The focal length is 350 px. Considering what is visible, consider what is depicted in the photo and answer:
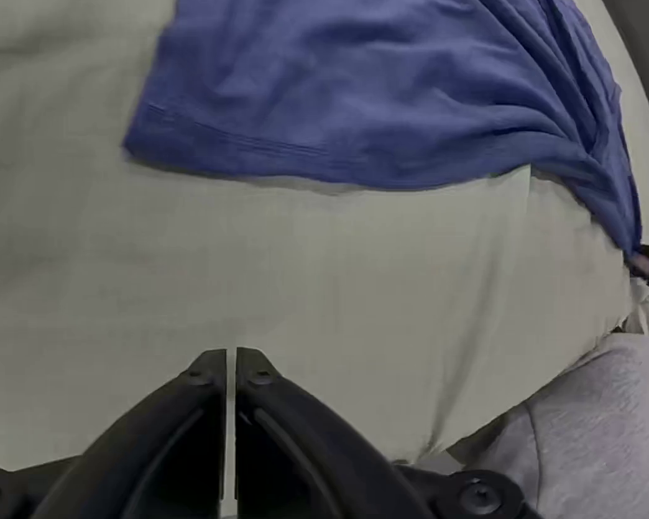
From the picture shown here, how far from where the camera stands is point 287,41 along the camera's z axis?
14.7cm

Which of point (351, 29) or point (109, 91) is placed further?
point (351, 29)

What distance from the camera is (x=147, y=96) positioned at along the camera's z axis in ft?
0.382

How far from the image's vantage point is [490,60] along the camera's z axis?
0.225m

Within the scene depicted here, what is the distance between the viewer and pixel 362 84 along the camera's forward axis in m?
0.165

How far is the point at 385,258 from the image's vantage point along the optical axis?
0.167 metres

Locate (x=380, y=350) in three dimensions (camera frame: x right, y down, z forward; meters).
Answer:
(0.028, 0.043, 0.166)

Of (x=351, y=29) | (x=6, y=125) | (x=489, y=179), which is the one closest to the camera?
(x=6, y=125)

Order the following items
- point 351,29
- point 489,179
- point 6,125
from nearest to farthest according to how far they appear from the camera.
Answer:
point 6,125, point 351,29, point 489,179

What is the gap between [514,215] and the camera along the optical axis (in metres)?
0.225

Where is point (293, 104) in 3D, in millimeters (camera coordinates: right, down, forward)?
(-12, -68, 146)

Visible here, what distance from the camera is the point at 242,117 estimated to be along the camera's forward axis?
0.440 feet

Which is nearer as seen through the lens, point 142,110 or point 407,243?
point 142,110

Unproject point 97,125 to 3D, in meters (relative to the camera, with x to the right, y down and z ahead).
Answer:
(-0.091, -0.053, 0.115)

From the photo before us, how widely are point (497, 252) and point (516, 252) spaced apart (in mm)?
25

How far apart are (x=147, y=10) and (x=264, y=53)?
2.34 inches

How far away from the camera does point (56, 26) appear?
97mm

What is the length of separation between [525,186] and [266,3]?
0.212 m

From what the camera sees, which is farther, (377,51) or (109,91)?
(377,51)

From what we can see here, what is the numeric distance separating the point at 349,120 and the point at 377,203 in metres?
0.041

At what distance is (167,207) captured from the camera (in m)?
0.125

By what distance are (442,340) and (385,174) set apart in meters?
0.093
